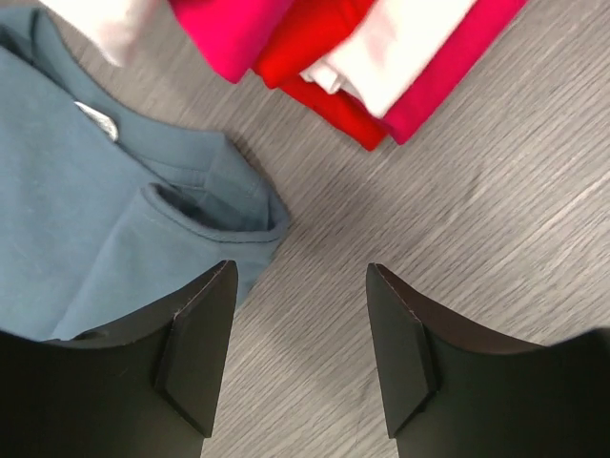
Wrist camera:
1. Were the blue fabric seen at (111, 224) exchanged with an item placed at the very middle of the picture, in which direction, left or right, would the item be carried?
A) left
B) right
A
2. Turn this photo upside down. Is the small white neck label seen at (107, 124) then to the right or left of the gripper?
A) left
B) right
B
